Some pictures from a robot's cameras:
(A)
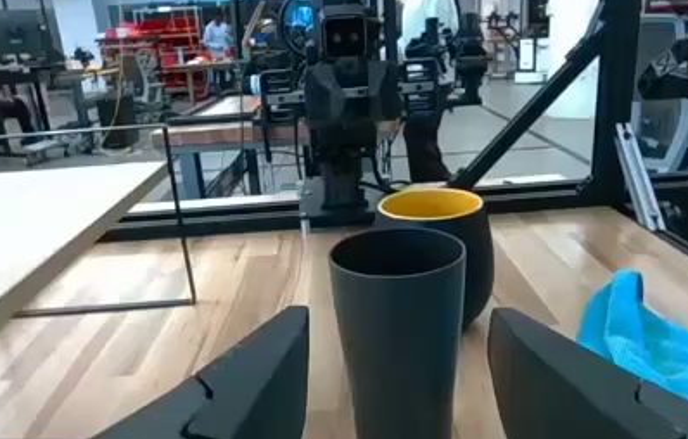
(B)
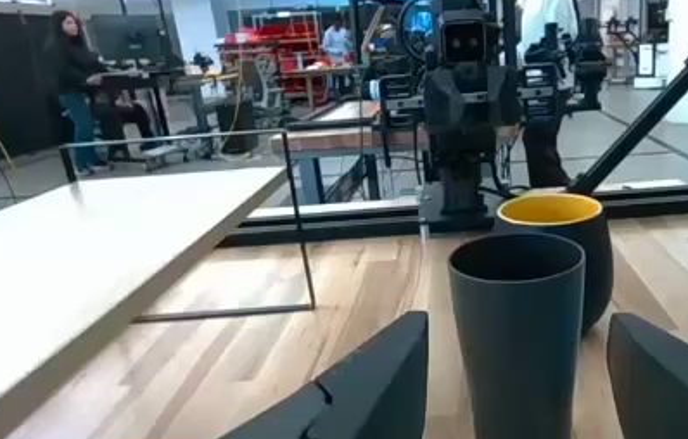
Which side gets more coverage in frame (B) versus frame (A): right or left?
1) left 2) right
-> 1
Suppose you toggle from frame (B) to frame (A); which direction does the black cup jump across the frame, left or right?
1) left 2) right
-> 1
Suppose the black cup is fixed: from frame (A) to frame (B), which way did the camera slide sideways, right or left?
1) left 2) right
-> 1
